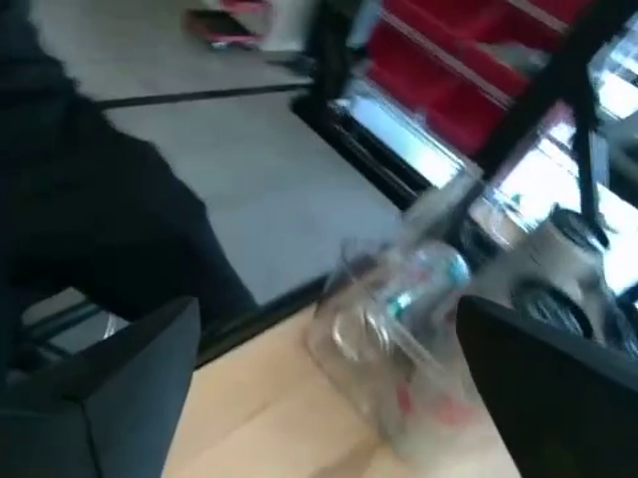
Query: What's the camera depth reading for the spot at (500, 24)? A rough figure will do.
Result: From the viewpoint of this photo, the spot at (500, 24) is 2.4 m away.
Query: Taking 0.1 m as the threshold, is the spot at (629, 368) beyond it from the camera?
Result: no
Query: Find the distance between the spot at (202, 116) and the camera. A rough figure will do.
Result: The spot at (202, 116) has a depth from the camera of 2.1 m.
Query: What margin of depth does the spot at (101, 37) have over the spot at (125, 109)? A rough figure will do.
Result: Taking the spot at (125, 109) as the reference, the spot at (101, 37) is farther away by 0.4 m.
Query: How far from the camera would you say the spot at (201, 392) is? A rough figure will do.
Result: From the lens, the spot at (201, 392) is about 0.3 m away.
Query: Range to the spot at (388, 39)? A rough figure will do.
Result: The camera sees the spot at (388, 39) at a depth of 2.5 m.
